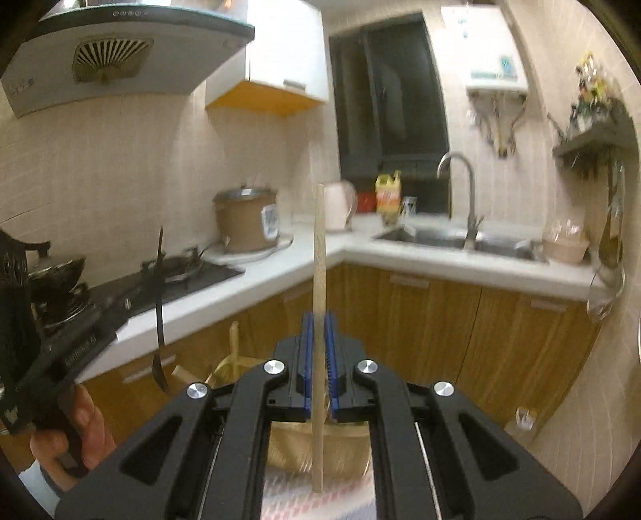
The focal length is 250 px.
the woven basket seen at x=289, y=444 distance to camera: 7.8 in
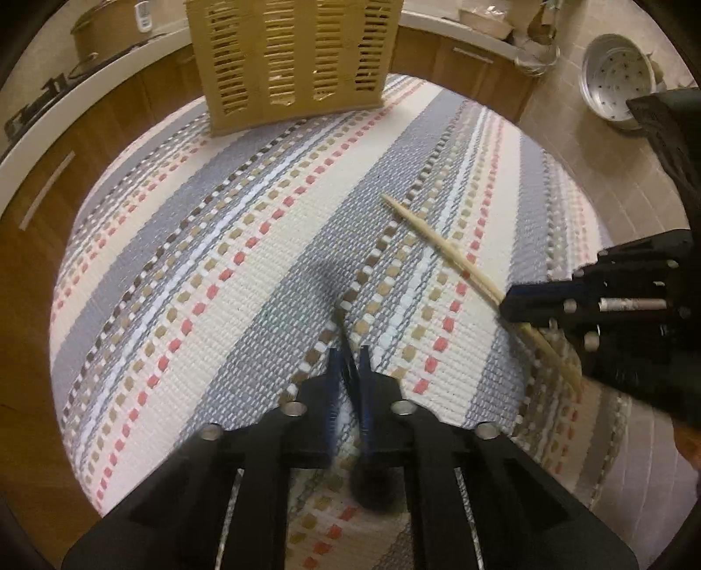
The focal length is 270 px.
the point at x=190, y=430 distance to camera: 4.3 in
